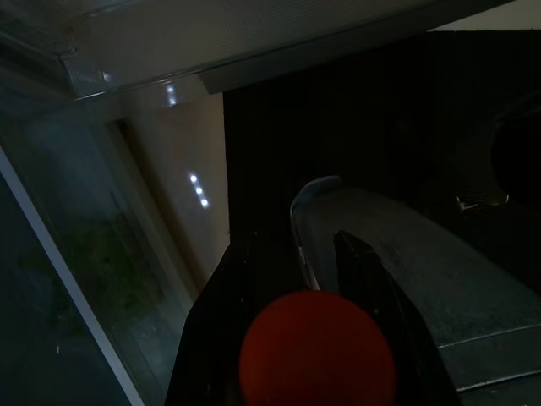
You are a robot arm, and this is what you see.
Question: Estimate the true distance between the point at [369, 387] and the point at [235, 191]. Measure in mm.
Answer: 518mm.

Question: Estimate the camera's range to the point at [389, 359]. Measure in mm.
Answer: 63mm.

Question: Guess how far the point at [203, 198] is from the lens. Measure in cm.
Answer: 55.6cm.

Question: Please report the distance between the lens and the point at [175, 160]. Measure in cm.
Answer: 53.4cm.

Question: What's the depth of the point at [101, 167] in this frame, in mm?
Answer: 437mm.

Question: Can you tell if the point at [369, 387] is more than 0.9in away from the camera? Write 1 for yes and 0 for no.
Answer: 1

